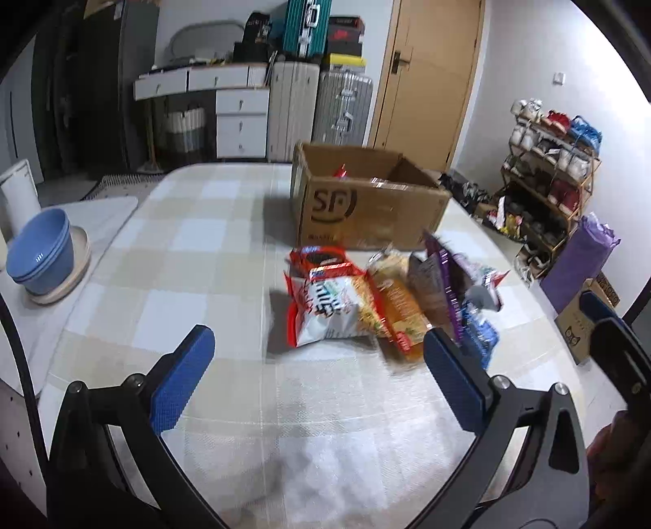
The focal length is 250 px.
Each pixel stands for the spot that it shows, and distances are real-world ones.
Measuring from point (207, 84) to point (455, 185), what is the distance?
2.349 m

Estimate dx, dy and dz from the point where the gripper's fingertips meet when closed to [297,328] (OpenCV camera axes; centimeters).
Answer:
(-2.5, 4.4, 13.4)

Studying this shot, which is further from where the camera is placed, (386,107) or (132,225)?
(386,107)

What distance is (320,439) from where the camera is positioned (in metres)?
0.205

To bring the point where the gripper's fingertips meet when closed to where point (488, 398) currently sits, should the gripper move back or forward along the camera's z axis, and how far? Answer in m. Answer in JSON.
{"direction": "back", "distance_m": 0.074}

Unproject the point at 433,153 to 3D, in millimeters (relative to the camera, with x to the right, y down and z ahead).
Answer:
(1333, -1221, 2563)

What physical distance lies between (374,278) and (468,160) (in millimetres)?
2957

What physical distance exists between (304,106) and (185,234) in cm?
167.0

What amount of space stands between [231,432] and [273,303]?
0.179 m

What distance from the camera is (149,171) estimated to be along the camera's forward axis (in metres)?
1.674

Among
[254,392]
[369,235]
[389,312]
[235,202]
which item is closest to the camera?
[254,392]

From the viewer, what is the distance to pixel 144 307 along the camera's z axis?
0.943ft

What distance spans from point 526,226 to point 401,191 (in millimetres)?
1780

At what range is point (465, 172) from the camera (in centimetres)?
253.2

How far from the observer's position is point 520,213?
1476mm

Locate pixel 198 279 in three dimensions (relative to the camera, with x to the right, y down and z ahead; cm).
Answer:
(-18.3, 3.4, 34.4)

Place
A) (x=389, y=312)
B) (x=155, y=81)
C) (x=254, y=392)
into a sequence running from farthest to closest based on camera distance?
(x=155, y=81) → (x=389, y=312) → (x=254, y=392)

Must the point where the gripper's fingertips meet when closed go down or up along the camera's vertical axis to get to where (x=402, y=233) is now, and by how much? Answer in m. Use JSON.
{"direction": "up", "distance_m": 0.074}

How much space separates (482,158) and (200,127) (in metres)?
2.830

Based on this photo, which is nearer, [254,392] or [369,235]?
[254,392]

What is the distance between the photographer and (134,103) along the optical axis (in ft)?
4.166

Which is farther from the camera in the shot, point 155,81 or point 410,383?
point 155,81

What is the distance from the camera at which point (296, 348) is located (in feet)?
0.939

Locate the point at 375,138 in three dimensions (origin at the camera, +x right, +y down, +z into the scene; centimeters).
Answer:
(58.0, -126.2, 240.4)

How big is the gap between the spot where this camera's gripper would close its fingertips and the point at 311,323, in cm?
13.5

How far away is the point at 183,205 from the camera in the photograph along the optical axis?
0.488 metres

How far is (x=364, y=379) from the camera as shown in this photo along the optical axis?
0.865 feet
